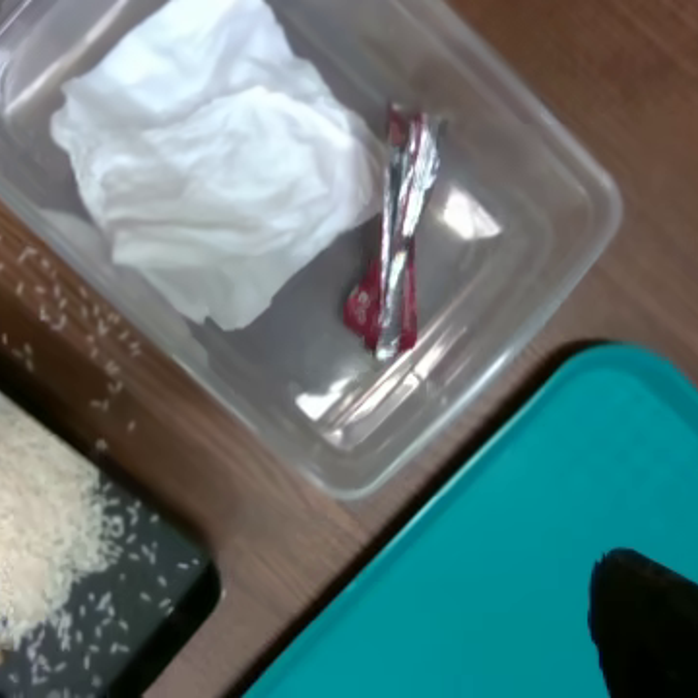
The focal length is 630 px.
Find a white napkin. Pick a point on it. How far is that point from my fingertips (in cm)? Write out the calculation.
Where the fingertips would meet: pixel (291, 575), depth: about 9.5 cm
White napkin: pixel (212, 142), depth: about 32.6 cm
Forward = object depth - fingertip depth = 32.6 - 9.5 = 23.1 cm
Right of the fingertips: about -4.3 cm
Down from the fingertips: about -14.2 cm
Straight-line distance = sqrt(forward^2 + right^2 + down^2) = sqrt(23.1^2 + (-4.3)^2 + (-14.2)^2) = 27.5 cm
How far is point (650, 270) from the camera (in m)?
0.382
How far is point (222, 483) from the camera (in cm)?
37.3
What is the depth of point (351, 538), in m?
0.379
